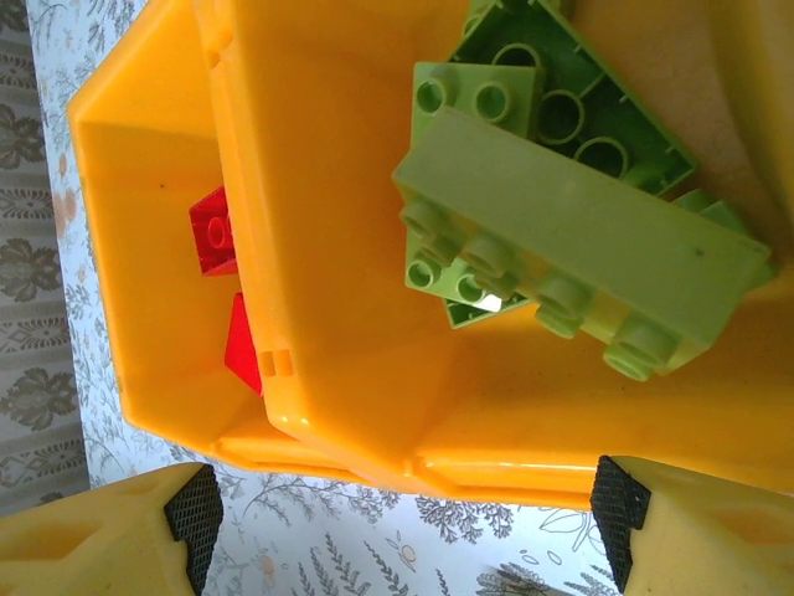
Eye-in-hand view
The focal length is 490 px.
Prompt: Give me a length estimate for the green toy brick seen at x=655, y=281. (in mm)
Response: 63

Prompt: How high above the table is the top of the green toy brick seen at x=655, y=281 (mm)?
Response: 77

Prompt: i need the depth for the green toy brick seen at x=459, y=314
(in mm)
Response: 151

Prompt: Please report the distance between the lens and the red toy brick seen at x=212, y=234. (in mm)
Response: 209

